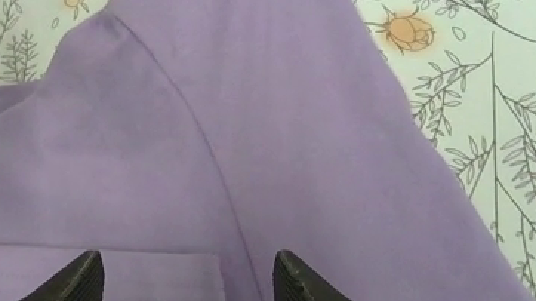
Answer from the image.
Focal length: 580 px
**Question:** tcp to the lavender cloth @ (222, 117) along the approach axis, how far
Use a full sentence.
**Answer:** Counting only the direction the gripper points, the lavender cloth @ (222, 117) is ahead of the jaw tips by 10.4 cm.

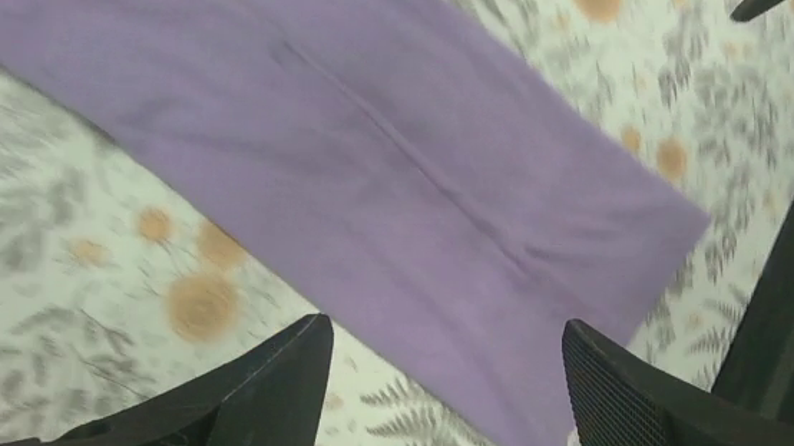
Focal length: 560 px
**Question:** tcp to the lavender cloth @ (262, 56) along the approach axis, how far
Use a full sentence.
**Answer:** Counting only the direction the gripper points, the lavender cloth @ (262, 56) is ahead of the jaw tips by 24.6 cm.

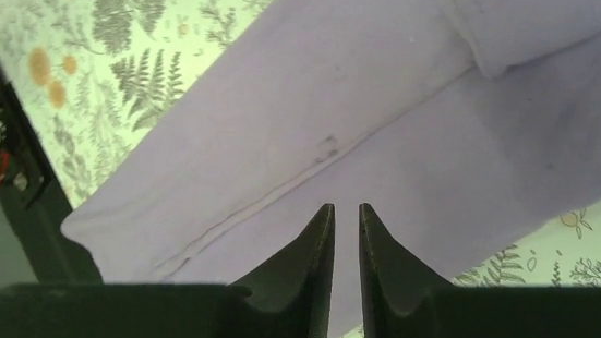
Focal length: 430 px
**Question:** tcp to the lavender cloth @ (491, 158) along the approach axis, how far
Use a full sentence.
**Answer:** Counting only the direction the gripper points, the lavender cloth @ (491, 158) is ahead of the jaw tips by 7.5 cm.

